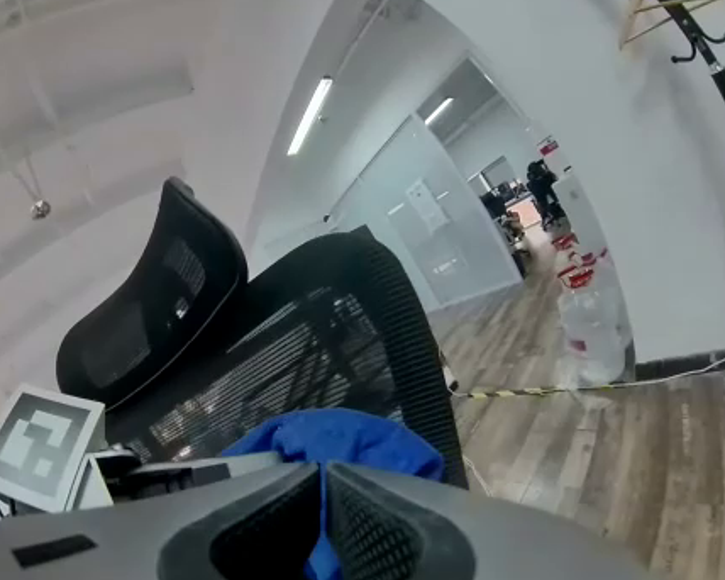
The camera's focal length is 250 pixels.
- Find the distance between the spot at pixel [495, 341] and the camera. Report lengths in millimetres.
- 2015 millimetres
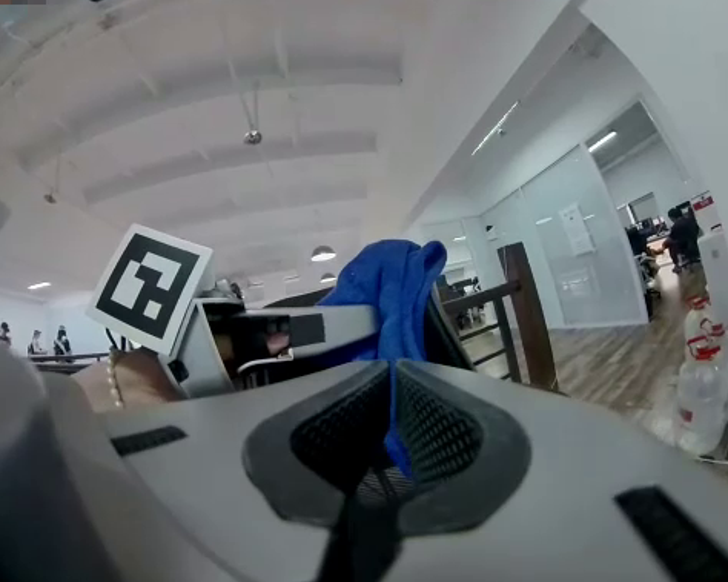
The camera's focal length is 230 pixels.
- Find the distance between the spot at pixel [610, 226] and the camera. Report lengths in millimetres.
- 1795 millimetres
